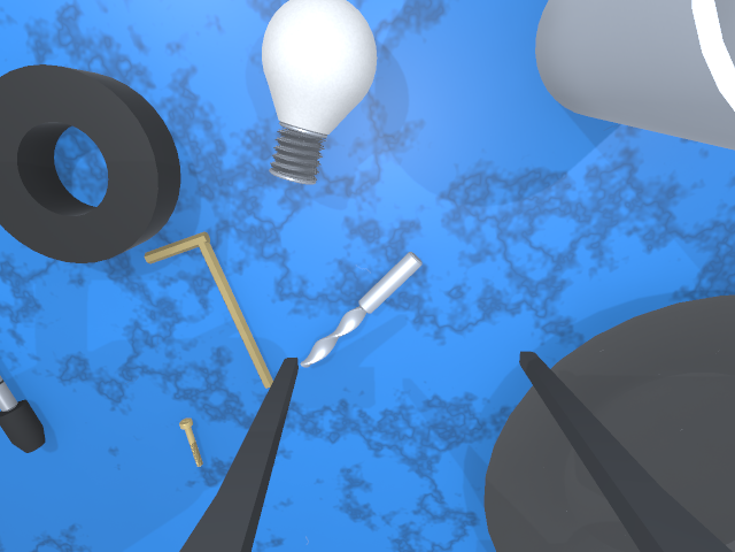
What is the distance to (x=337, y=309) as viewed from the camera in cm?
18.9

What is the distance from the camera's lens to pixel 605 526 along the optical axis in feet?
0.707

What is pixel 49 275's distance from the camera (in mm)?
188

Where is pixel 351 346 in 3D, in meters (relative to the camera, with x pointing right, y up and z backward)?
(-0.007, -0.030, -0.194)

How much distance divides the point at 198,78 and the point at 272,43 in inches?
1.85

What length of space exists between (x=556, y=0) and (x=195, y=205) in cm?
14.0

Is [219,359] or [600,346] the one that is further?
[219,359]

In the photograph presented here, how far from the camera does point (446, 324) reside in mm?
190

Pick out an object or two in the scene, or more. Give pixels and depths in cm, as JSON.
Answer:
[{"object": "bolt", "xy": [191, 438], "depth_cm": 20.6}, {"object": "plug", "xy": [13, 411], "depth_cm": 19.7}, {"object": "bulb", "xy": [315, 77], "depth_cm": 13.0}, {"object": "plate", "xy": [695, 428], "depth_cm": 19.8}, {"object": "hex key", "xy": [224, 290], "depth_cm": 18.3}]

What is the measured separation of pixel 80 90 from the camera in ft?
0.482

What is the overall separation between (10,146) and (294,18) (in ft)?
0.356

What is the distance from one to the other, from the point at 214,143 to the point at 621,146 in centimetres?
14.9

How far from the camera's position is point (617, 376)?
184mm

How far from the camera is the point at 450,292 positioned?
0.186 metres

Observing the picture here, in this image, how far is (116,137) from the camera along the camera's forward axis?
151mm

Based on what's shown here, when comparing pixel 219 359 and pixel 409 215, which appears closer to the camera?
pixel 409 215

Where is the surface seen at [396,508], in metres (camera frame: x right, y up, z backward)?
(0.014, -0.113, -0.221)
